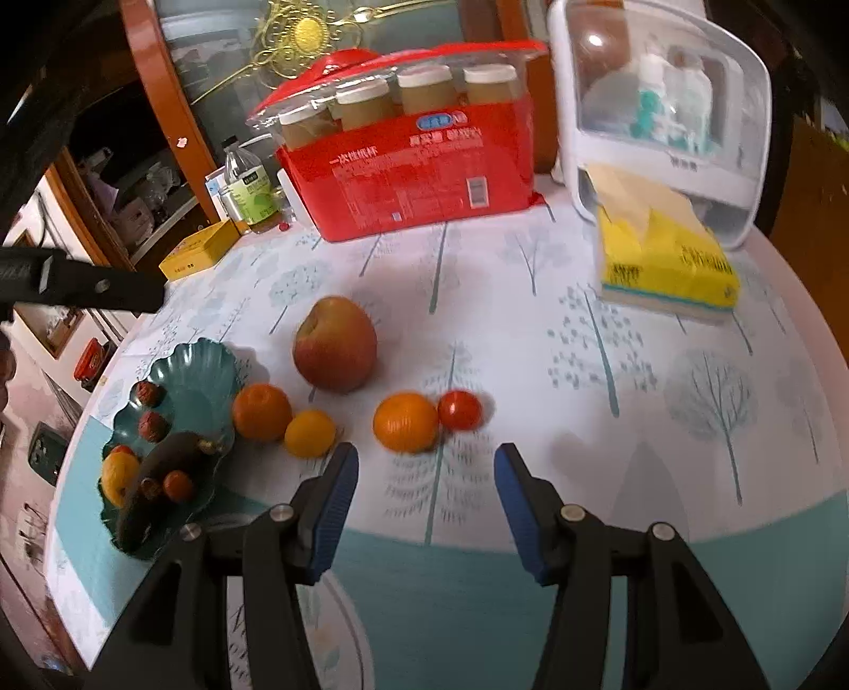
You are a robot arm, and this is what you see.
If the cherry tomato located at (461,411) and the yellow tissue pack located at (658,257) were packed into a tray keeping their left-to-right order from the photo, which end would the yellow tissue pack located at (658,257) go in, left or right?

right

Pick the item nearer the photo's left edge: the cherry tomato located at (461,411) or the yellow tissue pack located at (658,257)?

the cherry tomato

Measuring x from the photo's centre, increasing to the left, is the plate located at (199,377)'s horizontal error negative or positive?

positive

